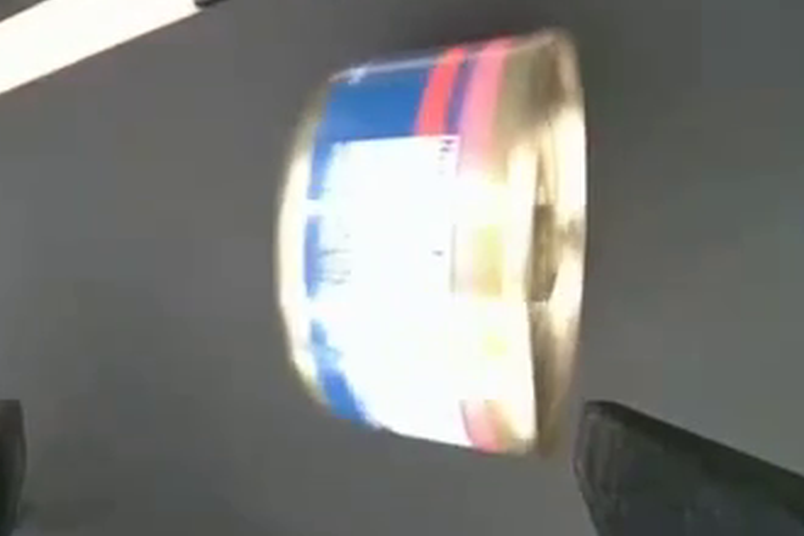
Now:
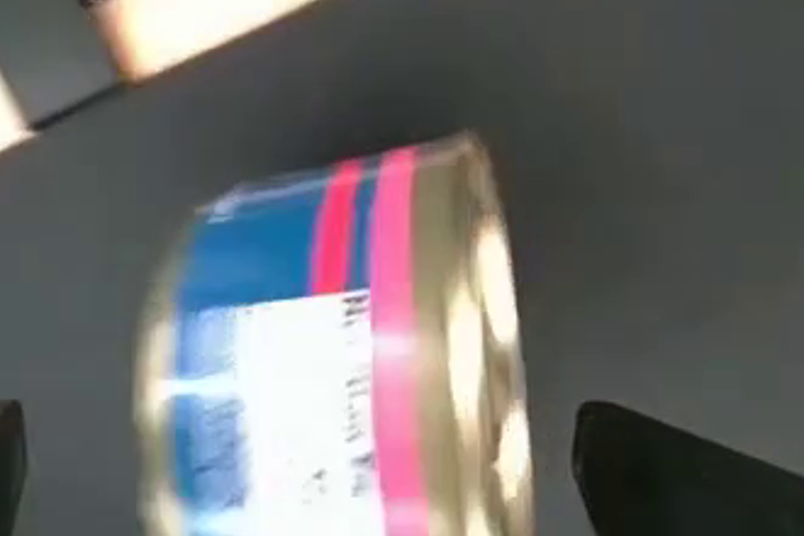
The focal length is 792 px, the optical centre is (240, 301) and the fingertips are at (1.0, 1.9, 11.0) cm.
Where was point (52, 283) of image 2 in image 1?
[206, 134]
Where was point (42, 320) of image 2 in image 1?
[197, 163]
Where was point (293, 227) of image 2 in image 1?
[406, 95]
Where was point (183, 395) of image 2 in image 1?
[316, 210]
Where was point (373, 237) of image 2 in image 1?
[462, 109]
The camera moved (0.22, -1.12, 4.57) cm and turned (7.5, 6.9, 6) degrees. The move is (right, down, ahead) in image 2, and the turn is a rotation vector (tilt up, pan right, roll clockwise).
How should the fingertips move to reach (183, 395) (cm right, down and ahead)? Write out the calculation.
Same point in image 1: (316, 210)
Lens distortion: small
With the camera's turn undone = (316, 210) rotated by (-7.5, -6.9, -6) degrees = (216, 312)
Shift in y = 312 - 395 = -83 px
Pixels from centre = 312 - 301 = 11 px
Depth = (focal length * move down - pixels from centre * move ahead) / shift = (792 * (-1.12) - 11 * 4.57) / (-83) = (-887.04 - 50.27) / (-83) = -937.31 / (-83) = 11.3 cm
Right of the camera = (x - centre x) * depth / focal length = (183 - 240) * 11.3 / 792 = -0.8 cm
Down from the camera = (y - centre y) * depth / focal length = (395 - 301) * 11.3 / 792 = 1.3 cm
Offset = (right, down, depth) - fingertips = (-0.8, 1.3, 11.3) - (1.0, 1.9, 11.0) = (-1.8, -0.6, 0.3) cm
Would the fingertips close on that exact spot? maybe
